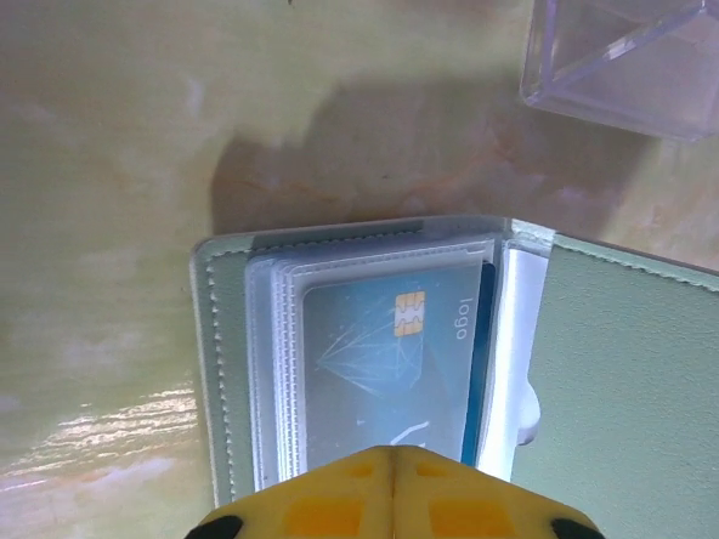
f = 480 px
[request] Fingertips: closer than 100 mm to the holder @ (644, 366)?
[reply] Yes
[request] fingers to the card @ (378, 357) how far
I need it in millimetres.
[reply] Approx. 22 mm
